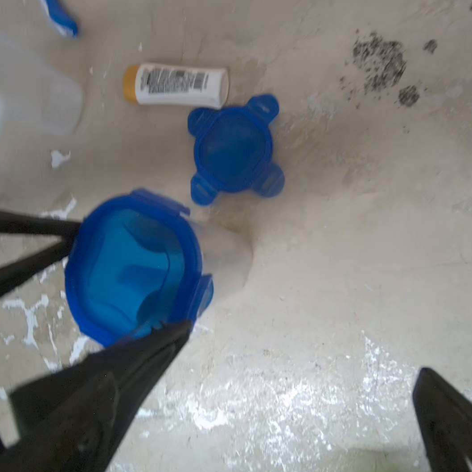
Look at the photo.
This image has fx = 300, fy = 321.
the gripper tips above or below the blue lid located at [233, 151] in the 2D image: Below.
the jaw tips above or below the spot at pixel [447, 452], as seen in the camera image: Above.
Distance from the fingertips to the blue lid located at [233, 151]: 25 centimetres.
